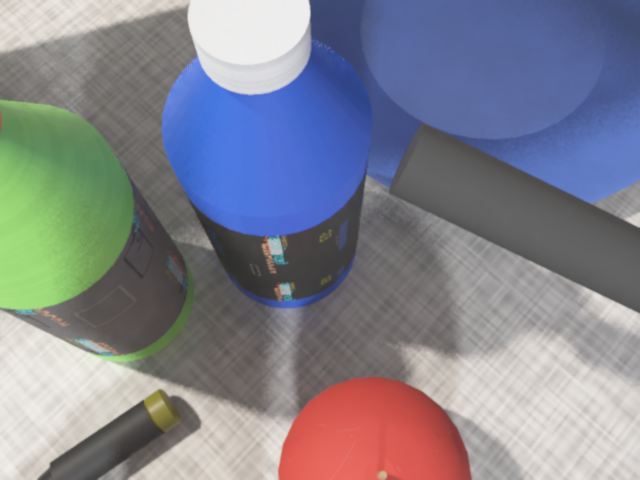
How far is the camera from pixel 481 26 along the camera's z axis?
0.35 m

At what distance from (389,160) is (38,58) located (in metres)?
0.20

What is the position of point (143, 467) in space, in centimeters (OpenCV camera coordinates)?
(-7.7, 10.0, 28.5)

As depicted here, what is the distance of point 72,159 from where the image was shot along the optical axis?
18.4 cm

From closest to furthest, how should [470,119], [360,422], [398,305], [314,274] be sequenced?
[360,422] → [314,274] → [398,305] → [470,119]

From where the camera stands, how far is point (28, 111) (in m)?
0.18

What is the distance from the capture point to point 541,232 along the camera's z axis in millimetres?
175

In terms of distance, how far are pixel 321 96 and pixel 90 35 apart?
23.1 cm

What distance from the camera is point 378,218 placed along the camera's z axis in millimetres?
323

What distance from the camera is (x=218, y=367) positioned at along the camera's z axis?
0.981ft

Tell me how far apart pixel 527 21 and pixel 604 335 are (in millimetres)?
174

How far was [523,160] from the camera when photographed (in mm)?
322

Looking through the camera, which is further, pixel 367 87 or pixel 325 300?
pixel 367 87

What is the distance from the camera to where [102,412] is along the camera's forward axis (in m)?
0.29

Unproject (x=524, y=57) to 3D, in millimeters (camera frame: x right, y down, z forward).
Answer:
(110, -98, 349)

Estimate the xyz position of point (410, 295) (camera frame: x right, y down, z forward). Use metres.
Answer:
(0.043, 0.026, 0.309)

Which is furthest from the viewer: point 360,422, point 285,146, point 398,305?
point 398,305

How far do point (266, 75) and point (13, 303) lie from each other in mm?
106

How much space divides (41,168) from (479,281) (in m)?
0.21

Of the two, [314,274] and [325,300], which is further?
[325,300]

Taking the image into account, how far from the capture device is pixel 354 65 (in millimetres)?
345

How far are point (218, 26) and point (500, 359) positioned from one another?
207 mm
